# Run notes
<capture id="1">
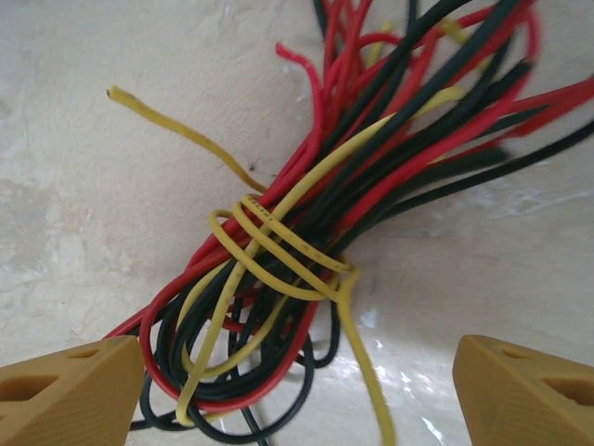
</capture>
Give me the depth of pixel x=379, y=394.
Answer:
The camera is separated from pixel x=379, y=394 by 12.8 cm.
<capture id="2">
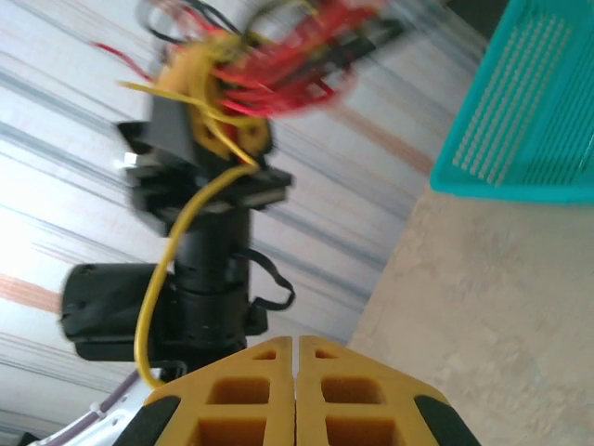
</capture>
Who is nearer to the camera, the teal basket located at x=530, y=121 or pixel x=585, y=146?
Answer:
Weighing the teal basket located at x=530, y=121 against pixel x=585, y=146 for camera distance, the nearer is pixel x=585, y=146.
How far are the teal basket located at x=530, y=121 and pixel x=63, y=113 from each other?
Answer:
The straight-line distance between the teal basket located at x=530, y=121 and pixel x=63, y=113 is 69.7 cm.
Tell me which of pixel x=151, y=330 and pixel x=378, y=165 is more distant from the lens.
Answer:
Between pixel x=378, y=165 and pixel x=151, y=330, the one that lies farther from the camera is pixel x=378, y=165.
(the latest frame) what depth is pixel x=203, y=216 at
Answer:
The distance from the camera to pixel x=203, y=216 comes out to 20.9 cm.
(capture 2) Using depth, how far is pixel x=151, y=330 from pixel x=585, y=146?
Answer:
In the real scene, pixel x=151, y=330 and pixel x=585, y=146 are separated by 50.0 cm, point to point.
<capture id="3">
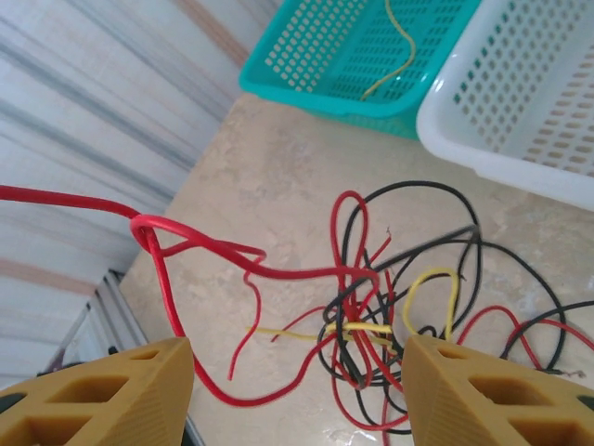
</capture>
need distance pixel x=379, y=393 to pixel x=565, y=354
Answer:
Pixel x=379, y=393 and pixel x=565, y=354 are 14.3 cm apart.
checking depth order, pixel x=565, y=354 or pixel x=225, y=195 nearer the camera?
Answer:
Comparing how far pixel x=565, y=354 and pixel x=225, y=195 are from the camera, the nearer is pixel x=565, y=354.
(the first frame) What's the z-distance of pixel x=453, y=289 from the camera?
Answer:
Pixel x=453, y=289 has a depth from the camera of 12.3 cm.
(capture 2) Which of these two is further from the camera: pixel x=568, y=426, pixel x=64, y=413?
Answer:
Of pixel x=568, y=426 and pixel x=64, y=413, the one with the larger depth is pixel x=64, y=413.
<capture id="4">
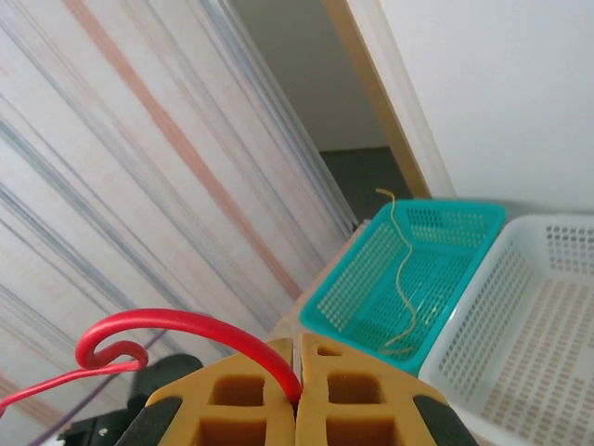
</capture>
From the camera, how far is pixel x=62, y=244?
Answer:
Measured from the camera, pixel x=62, y=244 is 66.0 cm away.
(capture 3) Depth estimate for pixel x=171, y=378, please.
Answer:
The distance between the lens and pixel x=171, y=378 is 8.0 cm.
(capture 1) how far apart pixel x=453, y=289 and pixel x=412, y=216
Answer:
The distance separating pixel x=453, y=289 and pixel x=412, y=216 is roughly 2.8 cm.
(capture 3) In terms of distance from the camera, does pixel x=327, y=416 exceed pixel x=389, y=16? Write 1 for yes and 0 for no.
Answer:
0
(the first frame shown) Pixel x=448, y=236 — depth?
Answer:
Pixel x=448, y=236 sits 12.2 cm from the camera.
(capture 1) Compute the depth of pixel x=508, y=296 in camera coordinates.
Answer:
Along the camera's viewing axis, pixel x=508, y=296 is 11.9 cm out.
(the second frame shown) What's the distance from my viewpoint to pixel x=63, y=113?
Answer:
The camera is separated from pixel x=63, y=113 by 57.4 cm.
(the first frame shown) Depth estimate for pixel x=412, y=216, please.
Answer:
From the lens, pixel x=412, y=216 is about 12.5 cm away.
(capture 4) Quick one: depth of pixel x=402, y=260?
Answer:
The distance from the camera to pixel x=402, y=260 is 80.3 cm.
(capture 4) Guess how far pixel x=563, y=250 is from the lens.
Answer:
The estimated depth of pixel x=563, y=250 from the camera is 56.6 cm.
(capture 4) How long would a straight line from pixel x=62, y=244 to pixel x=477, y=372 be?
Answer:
Pixel x=477, y=372 lies at a distance from pixel x=62, y=244 of about 71.9 cm.
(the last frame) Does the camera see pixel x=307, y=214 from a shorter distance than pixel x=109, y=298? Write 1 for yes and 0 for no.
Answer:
0
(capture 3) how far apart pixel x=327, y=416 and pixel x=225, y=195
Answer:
Measured in 3D, the distance from pixel x=327, y=416 to pixel x=225, y=195 is 34.2 cm.
